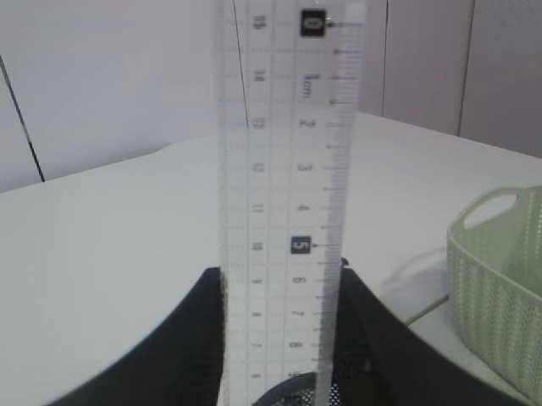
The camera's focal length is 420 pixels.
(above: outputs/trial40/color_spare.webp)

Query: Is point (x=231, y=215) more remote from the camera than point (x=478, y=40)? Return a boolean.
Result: False
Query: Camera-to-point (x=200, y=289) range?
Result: 4.1 in.
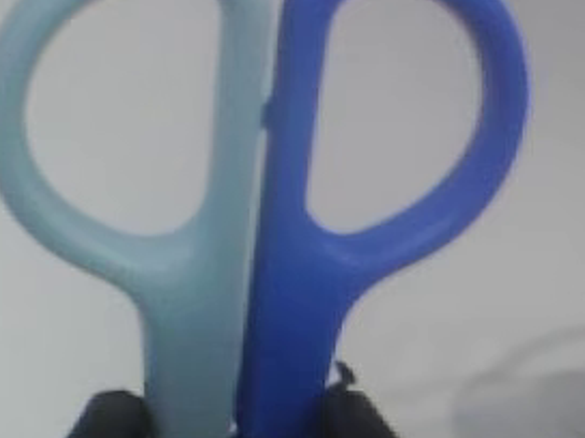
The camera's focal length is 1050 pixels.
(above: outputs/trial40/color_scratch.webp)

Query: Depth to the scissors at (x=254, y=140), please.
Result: 4.0 in.
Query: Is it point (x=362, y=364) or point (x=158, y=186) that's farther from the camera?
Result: Point (x=158, y=186).
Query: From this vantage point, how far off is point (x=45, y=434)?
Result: 14.1 in.
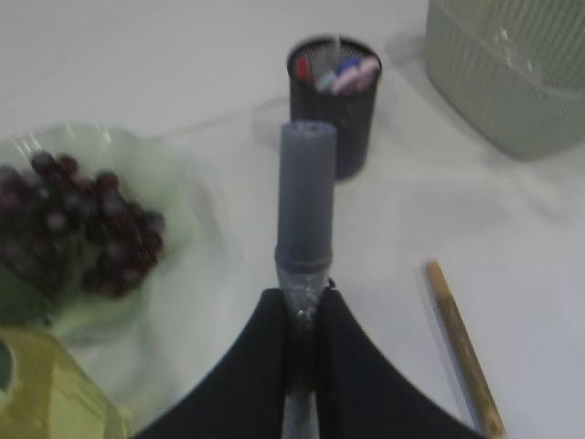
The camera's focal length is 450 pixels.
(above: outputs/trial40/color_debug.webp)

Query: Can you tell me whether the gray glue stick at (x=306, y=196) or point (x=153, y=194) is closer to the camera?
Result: The gray glue stick at (x=306, y=196).
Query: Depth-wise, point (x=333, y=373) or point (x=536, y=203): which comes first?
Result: Point (x=333, y=373).
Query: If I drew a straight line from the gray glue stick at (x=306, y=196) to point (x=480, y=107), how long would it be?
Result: 16.7 in.
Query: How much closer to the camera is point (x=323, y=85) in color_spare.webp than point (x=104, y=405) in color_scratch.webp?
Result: 0.8 in.
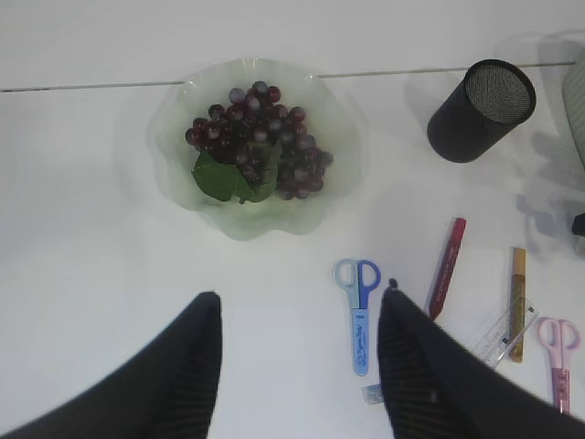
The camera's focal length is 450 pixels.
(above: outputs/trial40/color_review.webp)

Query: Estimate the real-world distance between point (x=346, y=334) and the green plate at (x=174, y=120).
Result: 11.7 in.
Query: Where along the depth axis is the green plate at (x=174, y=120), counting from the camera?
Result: 19.3 in.
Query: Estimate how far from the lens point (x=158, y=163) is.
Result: 20.7 in.
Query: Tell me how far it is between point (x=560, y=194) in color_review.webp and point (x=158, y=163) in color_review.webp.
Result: 19.8 in.
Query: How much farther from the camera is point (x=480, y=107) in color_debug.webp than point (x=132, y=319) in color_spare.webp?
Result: 3.5 in.
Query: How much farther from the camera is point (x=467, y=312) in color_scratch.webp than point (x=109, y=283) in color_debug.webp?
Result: 3.8 in.
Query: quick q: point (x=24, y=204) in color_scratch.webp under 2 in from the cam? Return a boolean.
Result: False
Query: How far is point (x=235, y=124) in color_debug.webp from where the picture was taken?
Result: 19.6 in.
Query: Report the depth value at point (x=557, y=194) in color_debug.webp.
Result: 17.4 in.
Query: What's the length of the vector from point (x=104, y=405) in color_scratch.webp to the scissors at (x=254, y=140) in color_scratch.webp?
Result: 1.4 in.
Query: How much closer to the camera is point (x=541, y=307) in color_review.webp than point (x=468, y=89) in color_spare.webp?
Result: 25.9 in.
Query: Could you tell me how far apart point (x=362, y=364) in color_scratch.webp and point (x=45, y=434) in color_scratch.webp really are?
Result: 4.9 in.
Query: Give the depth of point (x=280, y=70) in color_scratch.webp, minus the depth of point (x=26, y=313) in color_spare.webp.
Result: -11.6 in.
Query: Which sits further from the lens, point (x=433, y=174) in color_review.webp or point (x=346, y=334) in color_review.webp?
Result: Point (x=433, y=174) in color_review.webp.
